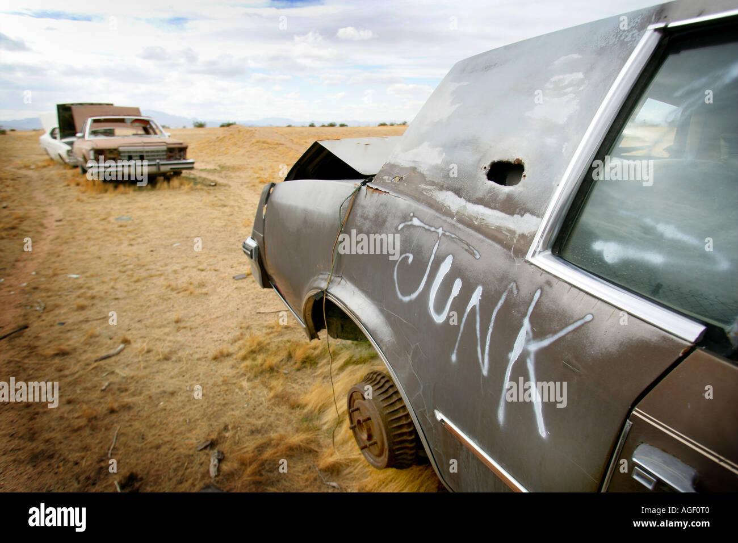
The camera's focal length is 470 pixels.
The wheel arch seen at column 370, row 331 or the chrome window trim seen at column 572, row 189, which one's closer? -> the chrome window trim
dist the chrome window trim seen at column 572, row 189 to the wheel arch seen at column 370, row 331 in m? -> 0.515 meters
